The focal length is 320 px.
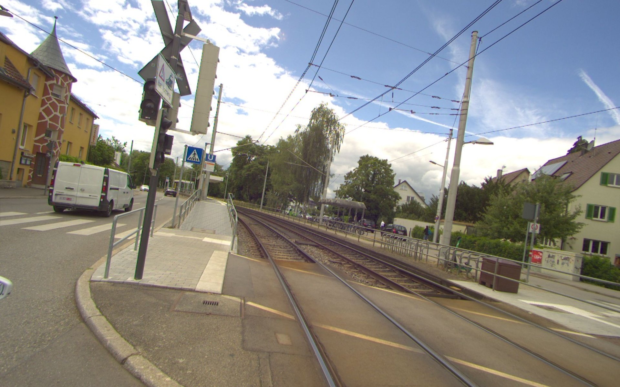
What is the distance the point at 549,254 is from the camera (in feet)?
62.8

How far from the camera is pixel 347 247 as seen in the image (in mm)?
16491

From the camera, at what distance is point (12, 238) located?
274 inches

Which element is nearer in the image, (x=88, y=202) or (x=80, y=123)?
(x=88, y=202)

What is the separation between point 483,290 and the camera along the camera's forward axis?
8863 mm

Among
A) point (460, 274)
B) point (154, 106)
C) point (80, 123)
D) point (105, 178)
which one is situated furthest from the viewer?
point (80, 123)

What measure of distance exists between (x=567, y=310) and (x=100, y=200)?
15.1 metres

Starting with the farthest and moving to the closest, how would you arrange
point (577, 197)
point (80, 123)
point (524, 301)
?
point (80, 123) → point (577, 197) → point (524, 301)

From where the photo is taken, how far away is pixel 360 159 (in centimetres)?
5956

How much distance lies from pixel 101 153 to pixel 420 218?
48.6m

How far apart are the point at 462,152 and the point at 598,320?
744 cm

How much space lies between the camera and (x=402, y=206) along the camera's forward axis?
60347 mm

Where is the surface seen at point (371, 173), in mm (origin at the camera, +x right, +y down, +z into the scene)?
(10695, -5030, 56816)

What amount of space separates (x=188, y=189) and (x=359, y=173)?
32803 mm

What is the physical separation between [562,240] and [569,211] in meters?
2.58

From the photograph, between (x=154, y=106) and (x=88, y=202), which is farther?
(x=88, y=202)

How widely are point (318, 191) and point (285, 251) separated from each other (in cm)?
2794

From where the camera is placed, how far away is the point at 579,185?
27522 millimetres

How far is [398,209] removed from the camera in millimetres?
57108

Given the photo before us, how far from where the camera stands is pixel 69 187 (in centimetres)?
1158

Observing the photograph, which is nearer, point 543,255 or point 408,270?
point 408,270

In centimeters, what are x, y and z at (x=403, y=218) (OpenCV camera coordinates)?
(1335, 231, 4637)

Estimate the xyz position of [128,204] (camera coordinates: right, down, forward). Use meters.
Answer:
(-8.96, 0.11, 15.57)
